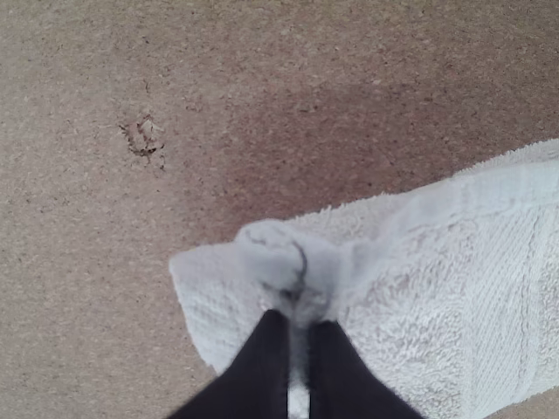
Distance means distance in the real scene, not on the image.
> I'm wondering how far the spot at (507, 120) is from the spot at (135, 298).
around 14.0 centimetres
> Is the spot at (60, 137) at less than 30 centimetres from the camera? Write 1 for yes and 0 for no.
1
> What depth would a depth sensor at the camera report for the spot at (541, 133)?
around 15.3 centimetres
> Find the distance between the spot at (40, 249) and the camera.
around 14.4 centimetres
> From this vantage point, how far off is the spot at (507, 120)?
around 15.1 centimetres
